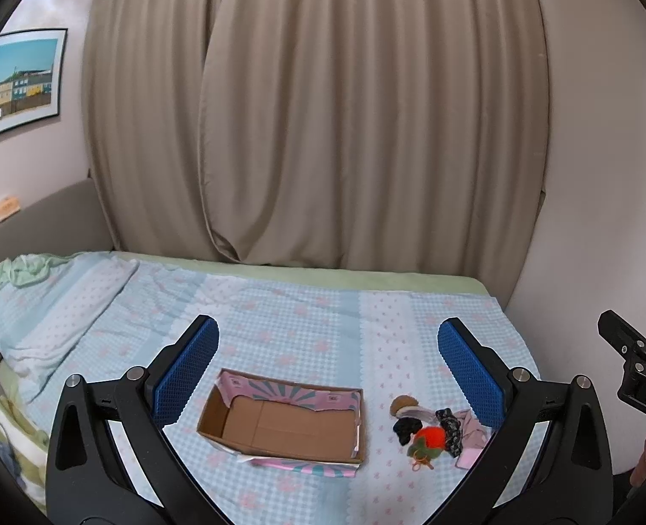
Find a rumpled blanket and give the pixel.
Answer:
(39,307)

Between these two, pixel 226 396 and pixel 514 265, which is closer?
pixel 226 396

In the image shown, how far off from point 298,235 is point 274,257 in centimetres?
15.3

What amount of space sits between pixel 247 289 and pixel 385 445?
28.86 inches

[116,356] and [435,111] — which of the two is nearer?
[116,356]

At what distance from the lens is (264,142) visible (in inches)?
33.91

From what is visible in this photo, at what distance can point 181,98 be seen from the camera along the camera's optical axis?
0.809m

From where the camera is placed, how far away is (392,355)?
0.719m

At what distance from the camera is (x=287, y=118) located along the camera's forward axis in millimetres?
839

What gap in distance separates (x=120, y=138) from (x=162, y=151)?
12.66 inches

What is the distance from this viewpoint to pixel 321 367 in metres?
0.685

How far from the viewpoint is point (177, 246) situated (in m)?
1.131

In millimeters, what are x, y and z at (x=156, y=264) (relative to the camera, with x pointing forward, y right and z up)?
(1112, -824, -22)

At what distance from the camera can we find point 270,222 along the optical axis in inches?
41.24

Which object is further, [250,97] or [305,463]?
[250,97]

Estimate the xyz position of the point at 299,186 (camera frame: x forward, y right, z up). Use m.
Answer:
(0.956, -0.088, 0.286)

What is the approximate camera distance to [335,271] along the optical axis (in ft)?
3.647

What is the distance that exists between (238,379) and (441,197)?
926 mm
